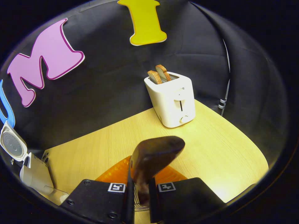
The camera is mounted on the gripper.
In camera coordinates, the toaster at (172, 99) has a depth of twenty-eight centimetres.
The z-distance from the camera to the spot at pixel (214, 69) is thirty-eight centimetres.
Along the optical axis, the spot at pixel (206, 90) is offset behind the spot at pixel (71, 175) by twenty-three centimetres.
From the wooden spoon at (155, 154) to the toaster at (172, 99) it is twenty-four centimetres.
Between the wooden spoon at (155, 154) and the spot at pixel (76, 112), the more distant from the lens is the spot at pixel (76, 112).
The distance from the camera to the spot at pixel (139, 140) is thirty-five centimetres.
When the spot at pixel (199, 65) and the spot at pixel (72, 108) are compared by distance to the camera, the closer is the spot at pixel (72, 108).
